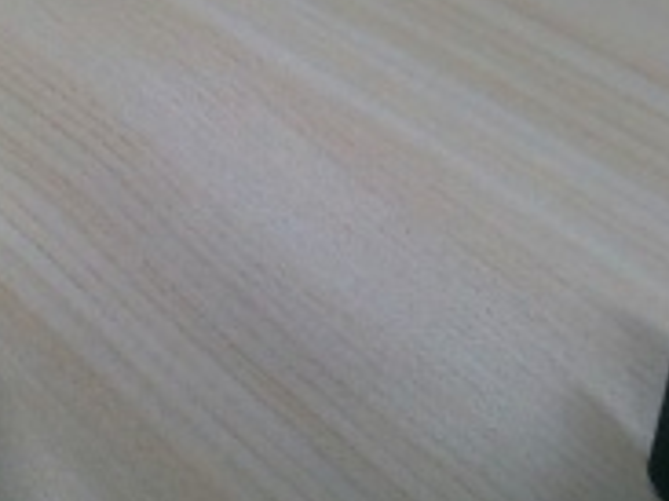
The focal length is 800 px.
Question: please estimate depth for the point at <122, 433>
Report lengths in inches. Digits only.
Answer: 3.7

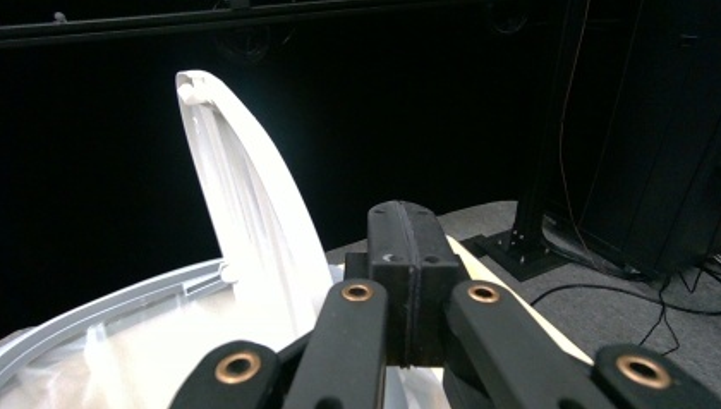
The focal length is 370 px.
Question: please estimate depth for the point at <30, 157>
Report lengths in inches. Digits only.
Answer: 36.5

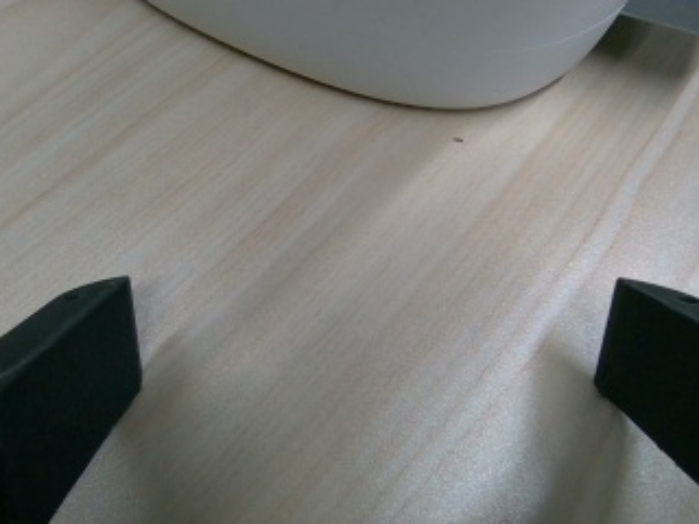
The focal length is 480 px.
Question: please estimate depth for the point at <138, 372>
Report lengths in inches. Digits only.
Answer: 3.7

